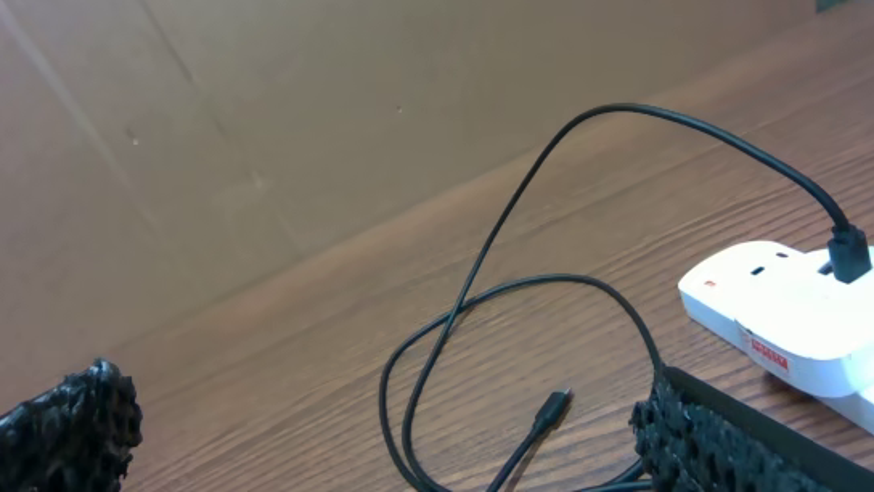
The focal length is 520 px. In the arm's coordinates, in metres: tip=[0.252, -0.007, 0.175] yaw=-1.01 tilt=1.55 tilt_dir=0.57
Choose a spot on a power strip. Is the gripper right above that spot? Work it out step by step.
Power strip: pixel (824, 330)
Going straight down, the gripper lands: below the image
Offset right in the image ~ 0.131 m
Offset up in the image ~ 0.105 m
Image right, in the arm's axes = (cos(yaw), sin(yaw)) = (cos(-1.01), sin(-1.01)) = (0.532, -0.847)
Image up, in the arm's axes = (-sin(yaw), cos(yaw)) = (0.847, 0.532)
Move = offset right * image right + offset up * image up = 0.131 * (0.532, -0.847) + 0.105 * (0.847, 0.532) = (0.159, -0.055) m
New position = tip + move = (0.252, -0.007) + (0.159, -0.055) = (0.411, -0.062) m
Length of the move = sqrt(0.159**2 + (-0.055)**2) = 0.168 m
Lined up (within 0.02 m)? 0.168 >= 0.02, so no
